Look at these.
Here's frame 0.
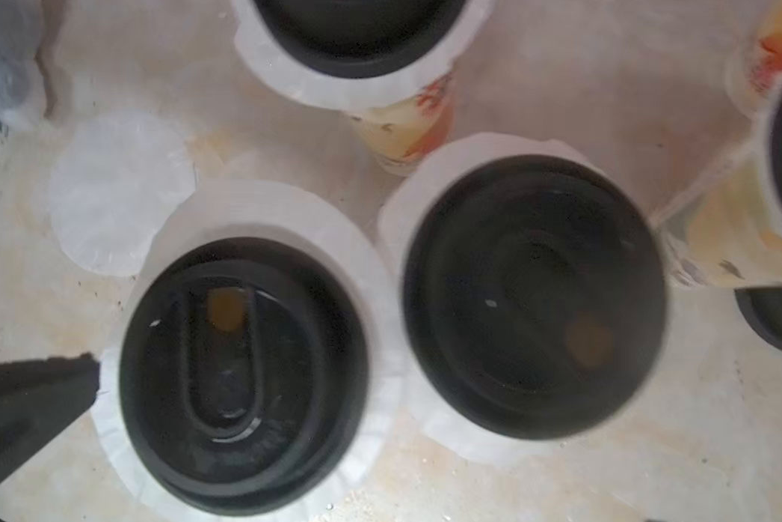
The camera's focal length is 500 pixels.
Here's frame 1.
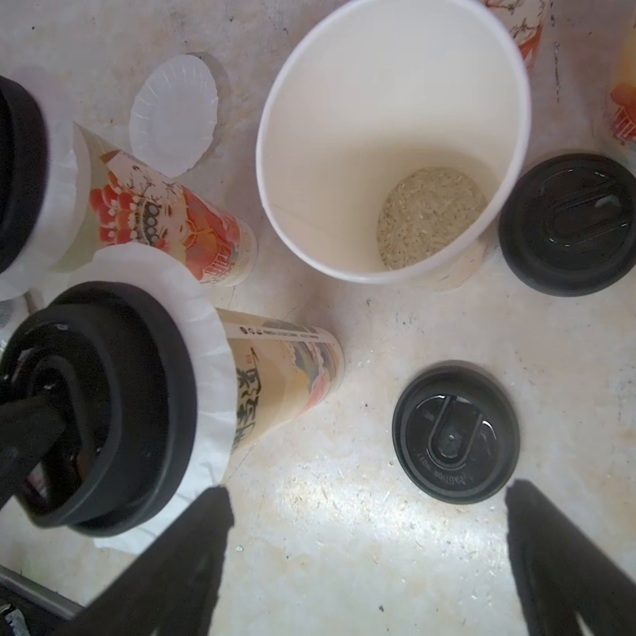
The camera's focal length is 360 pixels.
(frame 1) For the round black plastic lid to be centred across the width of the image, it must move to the left.
